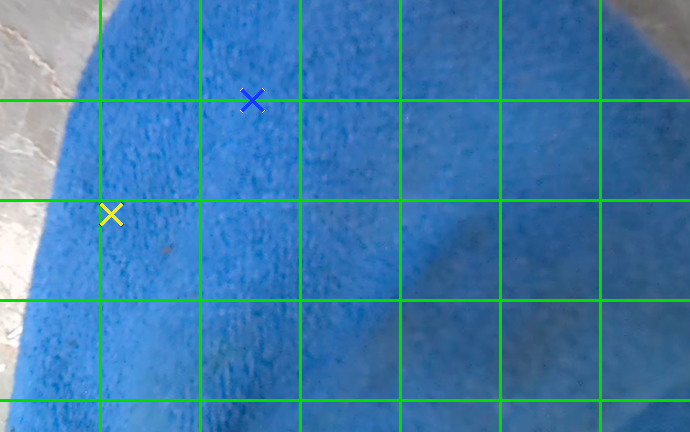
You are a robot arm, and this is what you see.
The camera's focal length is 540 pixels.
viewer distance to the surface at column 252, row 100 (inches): 4.2
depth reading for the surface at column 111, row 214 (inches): 4.3
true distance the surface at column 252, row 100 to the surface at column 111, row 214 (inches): 1.5
